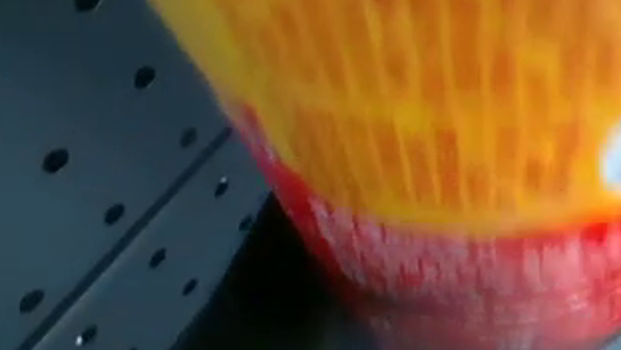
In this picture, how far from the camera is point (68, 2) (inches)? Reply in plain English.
The z-distance from the camera to point (68, 2) is 5.1 inches.
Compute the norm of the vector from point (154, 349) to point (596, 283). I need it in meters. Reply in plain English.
A string stretched from point (154, 349) to point (596, 283) would measure 0.163 meters.
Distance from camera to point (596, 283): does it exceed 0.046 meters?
yep
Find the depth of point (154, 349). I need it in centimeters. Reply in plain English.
The depth of point (154, 349) is 20.1 centimeters.
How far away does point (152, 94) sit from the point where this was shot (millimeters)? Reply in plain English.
The estimated depth of point (152, 94) from the camera is 155 millimeters.
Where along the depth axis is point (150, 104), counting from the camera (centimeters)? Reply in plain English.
From the lens, point (150, 104) is about 15.6 centimeters away.
